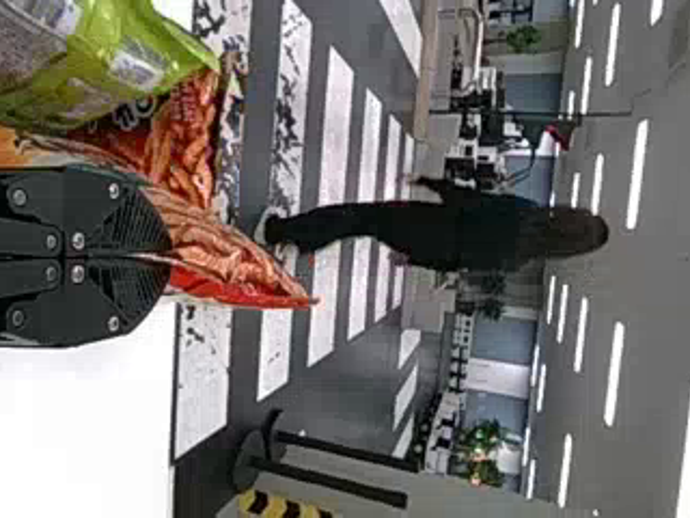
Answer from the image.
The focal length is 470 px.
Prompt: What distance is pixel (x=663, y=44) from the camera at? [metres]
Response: 5.37 m

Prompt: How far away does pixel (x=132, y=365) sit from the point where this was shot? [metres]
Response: 0.60 m

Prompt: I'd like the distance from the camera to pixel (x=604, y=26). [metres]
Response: 8.59 m

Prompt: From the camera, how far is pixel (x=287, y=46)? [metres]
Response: 2.57 m

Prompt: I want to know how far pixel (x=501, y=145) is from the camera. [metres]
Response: 10.34 m

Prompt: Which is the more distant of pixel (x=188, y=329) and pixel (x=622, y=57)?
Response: pixel (x=622, y=57)

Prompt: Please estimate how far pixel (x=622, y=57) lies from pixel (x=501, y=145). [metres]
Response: 3.32 m

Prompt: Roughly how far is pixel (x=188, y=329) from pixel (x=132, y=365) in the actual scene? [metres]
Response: 1.41 m

